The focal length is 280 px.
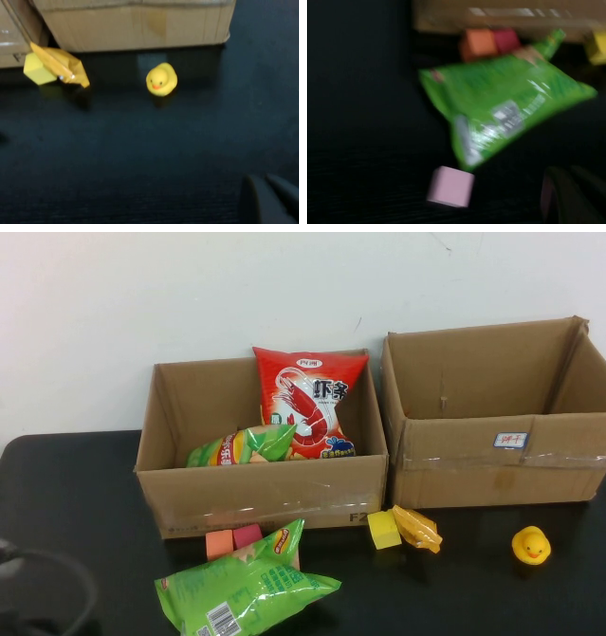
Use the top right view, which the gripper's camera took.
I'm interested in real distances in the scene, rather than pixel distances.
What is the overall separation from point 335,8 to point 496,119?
9.97 inches

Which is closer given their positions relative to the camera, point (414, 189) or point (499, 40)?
point (414, 189)

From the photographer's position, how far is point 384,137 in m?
0.335

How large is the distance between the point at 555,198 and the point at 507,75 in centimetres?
27.2

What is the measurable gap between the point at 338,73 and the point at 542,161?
0.953 ft

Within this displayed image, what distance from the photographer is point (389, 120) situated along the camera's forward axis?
343 millimetres

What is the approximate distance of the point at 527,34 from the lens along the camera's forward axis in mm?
425

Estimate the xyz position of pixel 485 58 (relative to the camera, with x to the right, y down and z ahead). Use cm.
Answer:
(4.2, -7.8, 38.2)

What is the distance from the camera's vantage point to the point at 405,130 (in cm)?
34.6

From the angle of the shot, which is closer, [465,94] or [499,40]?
[465,94]

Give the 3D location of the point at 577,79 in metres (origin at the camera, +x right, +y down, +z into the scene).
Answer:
(0.202, -0.061, 0.468)

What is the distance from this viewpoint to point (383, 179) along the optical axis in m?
0.319

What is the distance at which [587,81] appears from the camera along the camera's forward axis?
0.474 m

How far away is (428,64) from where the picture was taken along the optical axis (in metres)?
0.383

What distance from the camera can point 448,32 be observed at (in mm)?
392

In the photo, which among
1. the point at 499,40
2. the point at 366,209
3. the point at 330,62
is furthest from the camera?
the point at 499,40

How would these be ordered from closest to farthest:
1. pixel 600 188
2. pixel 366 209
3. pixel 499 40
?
pixel 600 188 < pixel 366 209 < pixel 499 40

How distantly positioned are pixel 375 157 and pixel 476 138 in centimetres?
11.8

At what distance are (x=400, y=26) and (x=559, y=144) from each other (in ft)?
0.919

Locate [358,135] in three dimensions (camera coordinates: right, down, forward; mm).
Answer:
(-111, 22, 327)

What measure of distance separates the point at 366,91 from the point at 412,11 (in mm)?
142

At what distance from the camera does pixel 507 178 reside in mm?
370
